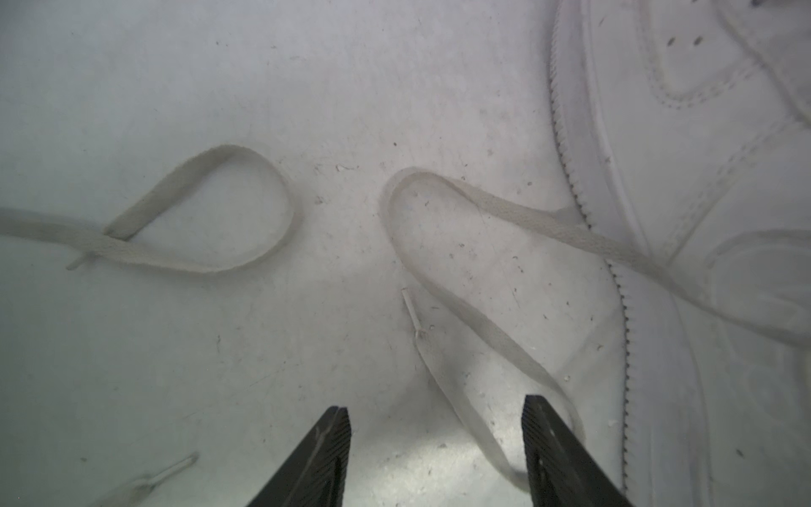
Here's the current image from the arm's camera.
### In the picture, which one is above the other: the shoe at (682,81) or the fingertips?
In the picture, the shoe at (682,81) is above the fingertips.

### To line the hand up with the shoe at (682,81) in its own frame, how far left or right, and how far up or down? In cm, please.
It's 7.5 centimeters to the right and 9.3 centimeters up in the gripper's frame.

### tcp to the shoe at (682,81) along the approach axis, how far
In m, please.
Approx. 0.031 meters.

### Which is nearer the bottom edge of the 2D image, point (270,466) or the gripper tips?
Point (270,466) is nearer the bottom of the 2D image than the gripper tips.

